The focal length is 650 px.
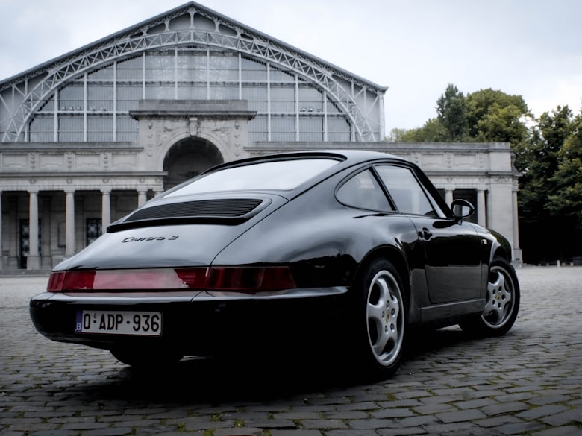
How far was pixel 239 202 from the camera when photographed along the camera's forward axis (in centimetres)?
407

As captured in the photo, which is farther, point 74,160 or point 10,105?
point 10,105

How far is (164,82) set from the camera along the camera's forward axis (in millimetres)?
59409

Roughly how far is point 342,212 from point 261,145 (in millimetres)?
42745

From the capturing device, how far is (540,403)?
3.49 meters

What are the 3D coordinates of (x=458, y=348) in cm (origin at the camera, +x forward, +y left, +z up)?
(572, -148, -115)

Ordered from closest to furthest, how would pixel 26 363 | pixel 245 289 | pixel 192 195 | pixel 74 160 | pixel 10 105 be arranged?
pixel 245 289
pixel 192 195
pixel 26 363
pixel 74 160
pixel 10 105

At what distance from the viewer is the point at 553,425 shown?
9.88 feet

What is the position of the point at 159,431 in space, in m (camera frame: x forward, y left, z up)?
(3.14, 0.63, -1.03)

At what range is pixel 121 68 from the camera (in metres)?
59.6

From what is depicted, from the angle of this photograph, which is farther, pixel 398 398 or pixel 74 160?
pixel 74 160

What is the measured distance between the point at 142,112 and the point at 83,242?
39.3 ft

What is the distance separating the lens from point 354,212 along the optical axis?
4345 mm

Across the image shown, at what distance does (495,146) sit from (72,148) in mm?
31093

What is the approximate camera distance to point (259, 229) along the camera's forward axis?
3.75m

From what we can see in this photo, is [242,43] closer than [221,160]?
No

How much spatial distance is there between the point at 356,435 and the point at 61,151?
46.8 meters

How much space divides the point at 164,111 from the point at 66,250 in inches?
491

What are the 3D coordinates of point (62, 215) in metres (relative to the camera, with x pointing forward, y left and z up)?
(50.58, 17.64, 0.23)

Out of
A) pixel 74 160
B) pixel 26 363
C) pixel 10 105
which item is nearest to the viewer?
pixel 26 363

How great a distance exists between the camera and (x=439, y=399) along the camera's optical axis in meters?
3.70

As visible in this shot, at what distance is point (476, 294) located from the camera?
18.6ft

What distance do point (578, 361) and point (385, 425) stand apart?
2.46m
